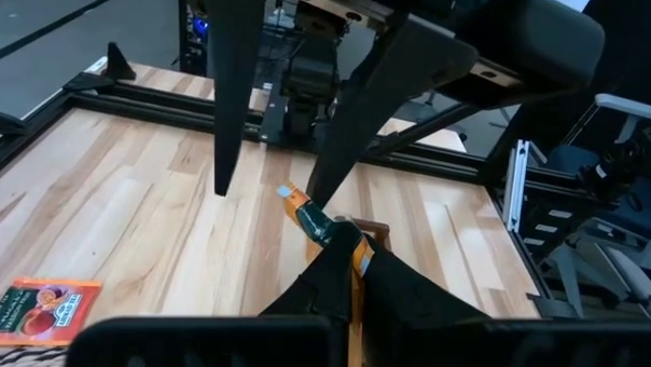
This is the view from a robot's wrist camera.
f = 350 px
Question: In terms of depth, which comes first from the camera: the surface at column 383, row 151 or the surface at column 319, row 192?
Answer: surface at column 319, row 192

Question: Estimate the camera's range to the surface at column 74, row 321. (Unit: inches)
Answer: 12.4

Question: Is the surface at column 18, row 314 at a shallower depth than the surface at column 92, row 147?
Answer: yes

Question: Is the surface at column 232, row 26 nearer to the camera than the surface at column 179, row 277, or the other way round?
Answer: surface at column 232, row 26

